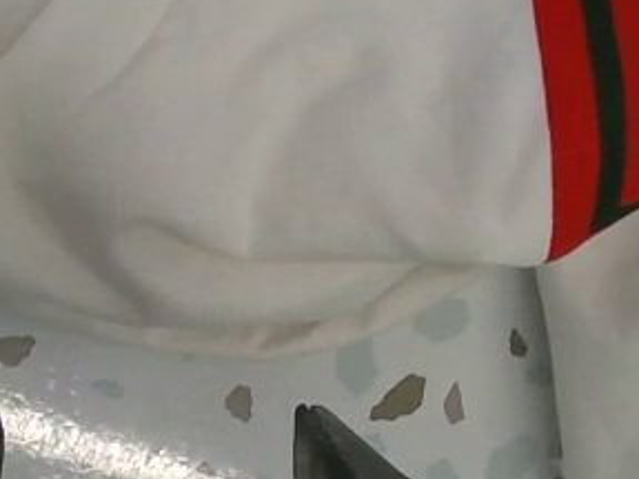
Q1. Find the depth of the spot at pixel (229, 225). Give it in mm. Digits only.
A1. 198

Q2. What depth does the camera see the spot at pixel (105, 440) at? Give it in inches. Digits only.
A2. 9.0

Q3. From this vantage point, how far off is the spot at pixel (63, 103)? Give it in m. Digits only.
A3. 0.186

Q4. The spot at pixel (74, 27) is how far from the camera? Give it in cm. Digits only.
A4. 18.3

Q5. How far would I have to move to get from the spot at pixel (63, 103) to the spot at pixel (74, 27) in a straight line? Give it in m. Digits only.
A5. 0.016

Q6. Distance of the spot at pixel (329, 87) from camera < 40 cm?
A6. yes

